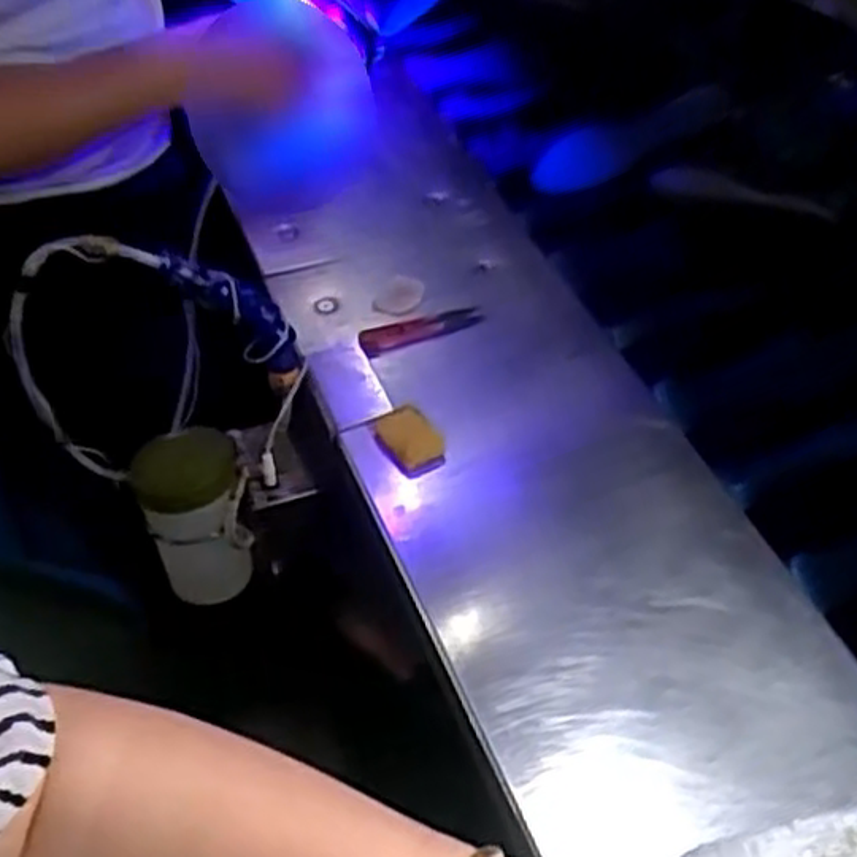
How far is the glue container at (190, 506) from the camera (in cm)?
78.0
